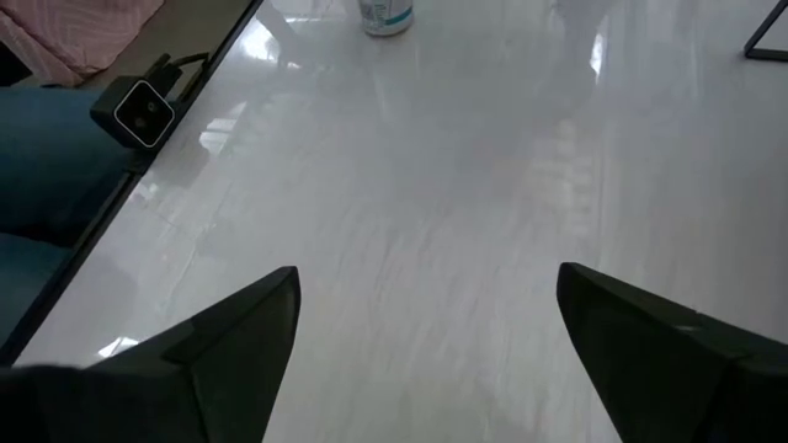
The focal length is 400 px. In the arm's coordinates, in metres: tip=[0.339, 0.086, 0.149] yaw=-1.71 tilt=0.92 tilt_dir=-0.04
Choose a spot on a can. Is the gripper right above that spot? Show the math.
Can: at (382, 22)
Going straight down, the gripper lands at: (444, 384)
Offset right in the picture ≈ -0.036 m
Offset up in the picture ≈ 0.321 m
Picture right, in the arm's axes = (cos(yaw), sin(yaw)) = (cos(-1.71), sin(-1.71)) = (-0.139, -0.990)
Picture up, in the arm's axes = (-sin(yaw), cos(yaw)) = (0.990, -0.139)
Move = offset right * picture right + offset up * picture up = -0.036 * (-0.139, -0.990) + 0.321 * (0.990, -0.139) = (0.323, -0.009) m
New position = tip + move = (0.339, 0.086) + (0.323, -0.009) = (0.662, 0.077) m
Distance to move = sqrt(0.323^2 + (-0.009)^2) = 0.323 m
Lined up (within 0.02 m)? 0.323 >= 0.02, so no
